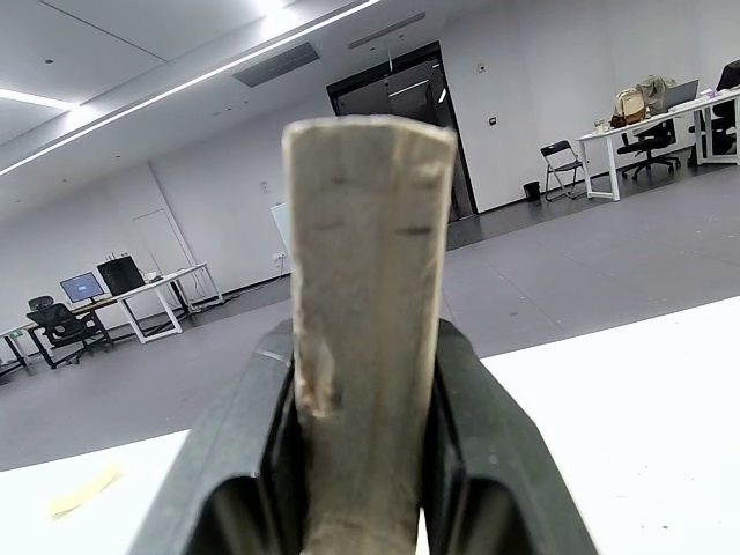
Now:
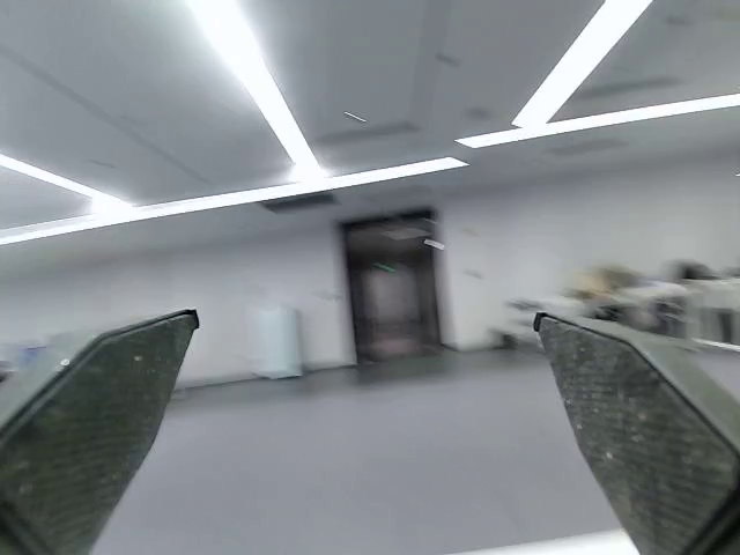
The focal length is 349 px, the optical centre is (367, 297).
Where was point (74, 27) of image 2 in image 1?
out of view
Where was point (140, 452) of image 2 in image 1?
on the gripper
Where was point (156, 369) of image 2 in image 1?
on the gripper
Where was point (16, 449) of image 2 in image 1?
on the gripper
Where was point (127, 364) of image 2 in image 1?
on the gripper
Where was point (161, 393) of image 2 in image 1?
on the gripper
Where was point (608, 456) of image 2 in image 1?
on the gripper
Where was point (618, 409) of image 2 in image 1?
on the gripper
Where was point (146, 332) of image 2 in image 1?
on the gripper
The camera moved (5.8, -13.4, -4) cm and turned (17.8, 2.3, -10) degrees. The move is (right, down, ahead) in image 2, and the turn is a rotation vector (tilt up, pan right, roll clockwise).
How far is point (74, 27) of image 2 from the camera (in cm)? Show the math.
Match in image 1: out of view, so can't triangulate
Depth by eye ≈ 167.5 cm
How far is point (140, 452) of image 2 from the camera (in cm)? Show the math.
Match in image 1: it moves with the camera, so can't triangulate
Depth by eye ≈ 8.4 cm
